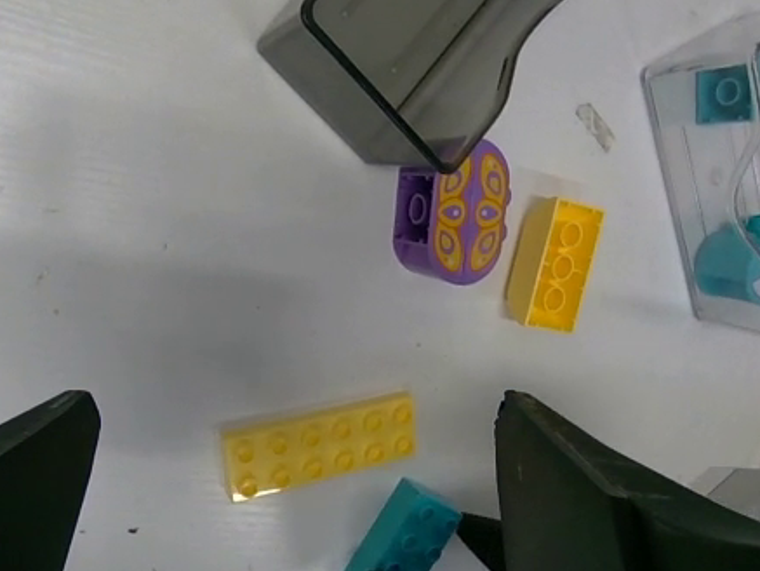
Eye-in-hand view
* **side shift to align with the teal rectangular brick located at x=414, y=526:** Right by 6.2 cm
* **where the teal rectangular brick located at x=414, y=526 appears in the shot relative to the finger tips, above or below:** Below
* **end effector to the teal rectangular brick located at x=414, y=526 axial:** 5.9 cm
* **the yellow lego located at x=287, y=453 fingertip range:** 16.6 cm
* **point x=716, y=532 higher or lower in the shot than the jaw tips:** Lower
